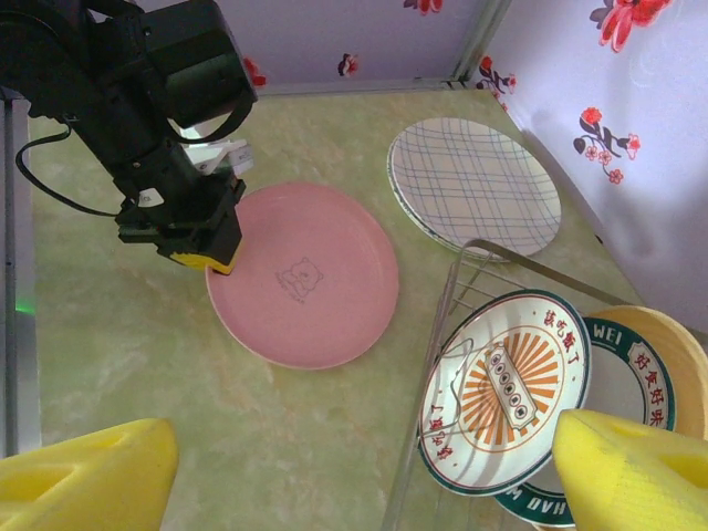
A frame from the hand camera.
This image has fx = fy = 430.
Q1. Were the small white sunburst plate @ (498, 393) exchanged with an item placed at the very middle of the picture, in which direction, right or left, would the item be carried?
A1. Right.

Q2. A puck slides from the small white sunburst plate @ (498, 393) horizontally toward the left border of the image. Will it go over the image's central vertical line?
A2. Yes.

